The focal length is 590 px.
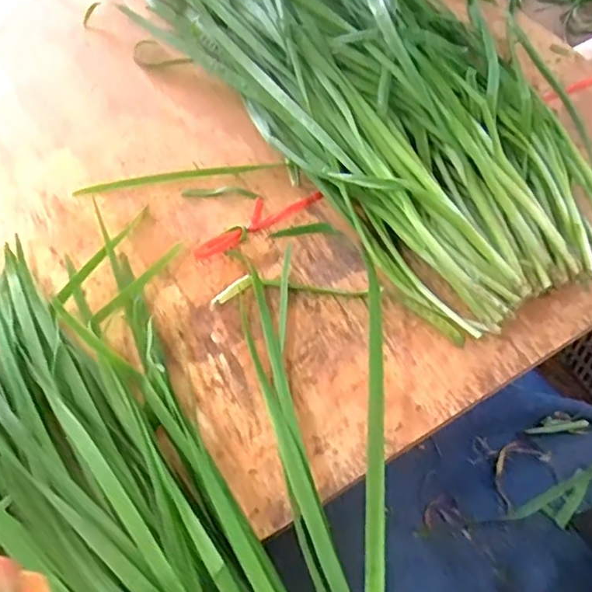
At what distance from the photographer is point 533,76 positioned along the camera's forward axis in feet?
1.32

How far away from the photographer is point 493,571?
0.37 m

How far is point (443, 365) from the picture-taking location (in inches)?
12.51

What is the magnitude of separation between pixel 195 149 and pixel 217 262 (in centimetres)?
9.8

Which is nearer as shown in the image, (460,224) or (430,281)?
(460,224)

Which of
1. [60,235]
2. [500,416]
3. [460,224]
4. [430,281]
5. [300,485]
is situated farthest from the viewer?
[500,416]

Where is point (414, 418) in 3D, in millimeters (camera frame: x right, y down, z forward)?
(61, 63, 306)

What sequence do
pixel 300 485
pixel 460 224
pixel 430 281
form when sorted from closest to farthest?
pixel 300 485 → pixel 460 224 → pixel 430 281

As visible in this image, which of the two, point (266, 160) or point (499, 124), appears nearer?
point (499, 124)

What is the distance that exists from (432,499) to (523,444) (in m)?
0.09

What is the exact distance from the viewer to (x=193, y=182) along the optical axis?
0.40 meters

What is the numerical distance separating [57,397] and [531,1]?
137.9cm

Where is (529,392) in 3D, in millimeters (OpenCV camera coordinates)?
(179, 74, 448)

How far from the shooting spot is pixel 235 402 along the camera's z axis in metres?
0.32

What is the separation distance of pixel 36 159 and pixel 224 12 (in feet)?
0.56

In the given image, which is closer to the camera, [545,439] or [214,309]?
[214,309]

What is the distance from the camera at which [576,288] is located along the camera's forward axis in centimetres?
32.4

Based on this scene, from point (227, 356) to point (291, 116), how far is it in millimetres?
156

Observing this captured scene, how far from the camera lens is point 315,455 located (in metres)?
0.30

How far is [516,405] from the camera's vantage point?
1.451 ft

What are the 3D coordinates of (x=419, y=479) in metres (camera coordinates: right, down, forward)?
(0.081, 0.119, 0.389)

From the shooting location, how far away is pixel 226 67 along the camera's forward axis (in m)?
0.41

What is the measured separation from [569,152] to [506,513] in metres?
0.24
